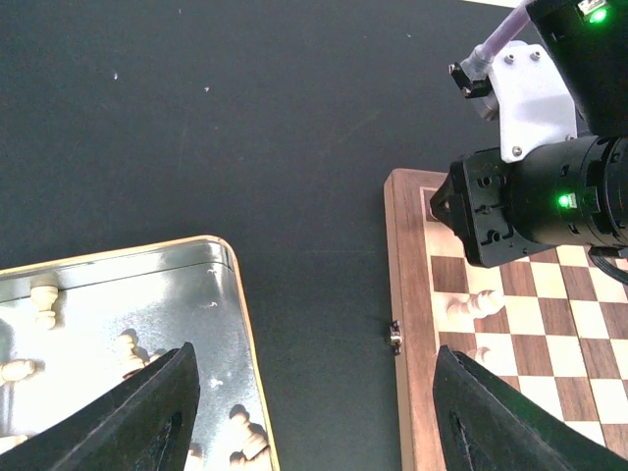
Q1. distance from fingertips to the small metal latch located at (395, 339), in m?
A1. 0.205m.

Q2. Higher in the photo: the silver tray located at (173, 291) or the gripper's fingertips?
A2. The silver tray located at (173, 291).

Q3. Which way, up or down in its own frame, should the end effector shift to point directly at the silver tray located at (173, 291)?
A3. Down.

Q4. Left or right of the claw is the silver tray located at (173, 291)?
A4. Left.

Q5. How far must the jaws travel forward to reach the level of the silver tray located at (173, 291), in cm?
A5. 16.9cm.

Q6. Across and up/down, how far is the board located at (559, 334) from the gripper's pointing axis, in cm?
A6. Right by 19.0cm, down by 12.7cm.

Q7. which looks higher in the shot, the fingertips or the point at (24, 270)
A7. The point at (24, 270).

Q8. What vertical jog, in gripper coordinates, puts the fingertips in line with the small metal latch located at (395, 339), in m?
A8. Down by 0.121m.

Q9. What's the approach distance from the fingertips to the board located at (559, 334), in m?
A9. 0.169m.

